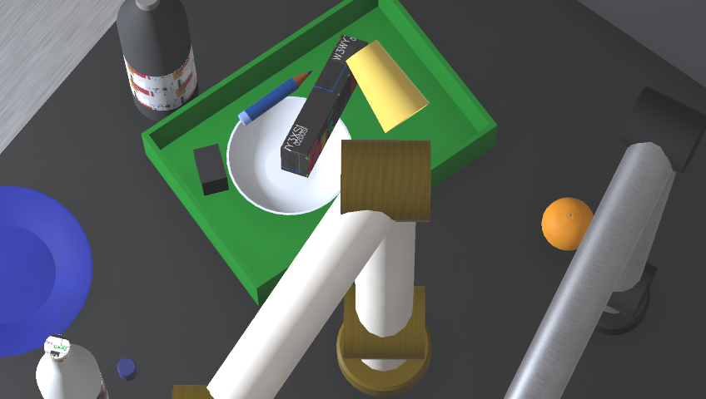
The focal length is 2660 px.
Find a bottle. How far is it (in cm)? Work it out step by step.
Pixel: (69, 371)
Opposite edges: (37, 366), (97, 366)
Apparent span = 97 - 37 = 60 px
True span ≈ 7.2 cm
Distance from the camera = focal length * true span / apparent span = 2660 * 7.2 / 60 = 319.2 cm
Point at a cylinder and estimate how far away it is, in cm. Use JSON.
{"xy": [127, 369], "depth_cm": 337.5}
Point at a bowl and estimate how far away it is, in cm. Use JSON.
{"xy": [265, 164], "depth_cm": 348.8}
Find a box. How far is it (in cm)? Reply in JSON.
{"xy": [320, 110], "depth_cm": 340.6}
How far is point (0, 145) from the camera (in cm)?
421.9
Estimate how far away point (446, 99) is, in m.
3.522
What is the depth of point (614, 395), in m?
3.384
